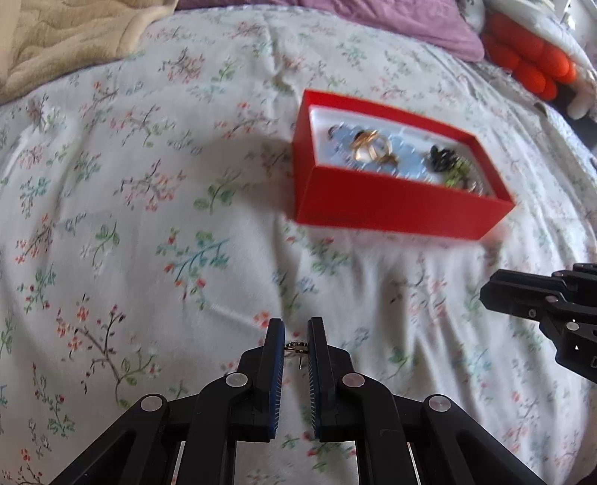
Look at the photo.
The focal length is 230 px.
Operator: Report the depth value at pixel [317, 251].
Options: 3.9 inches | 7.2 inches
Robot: 7.2 inches
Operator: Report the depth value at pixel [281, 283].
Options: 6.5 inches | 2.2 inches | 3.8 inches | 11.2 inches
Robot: 6.5 inches
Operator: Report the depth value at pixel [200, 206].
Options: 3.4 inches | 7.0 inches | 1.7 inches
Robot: 7.0 inches
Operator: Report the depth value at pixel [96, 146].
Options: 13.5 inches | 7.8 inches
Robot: 7.8 inches
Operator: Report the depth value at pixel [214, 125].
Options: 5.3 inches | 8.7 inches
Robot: 8.7 inches
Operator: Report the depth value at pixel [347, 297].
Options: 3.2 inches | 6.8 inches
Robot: 6.8 inches
